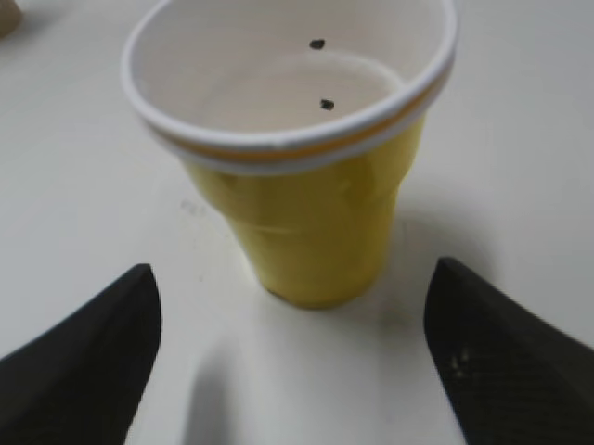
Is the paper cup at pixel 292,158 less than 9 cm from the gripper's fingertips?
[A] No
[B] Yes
B
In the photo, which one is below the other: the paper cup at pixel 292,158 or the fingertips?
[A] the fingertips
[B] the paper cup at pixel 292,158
A
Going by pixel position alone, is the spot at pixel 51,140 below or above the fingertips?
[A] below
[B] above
B
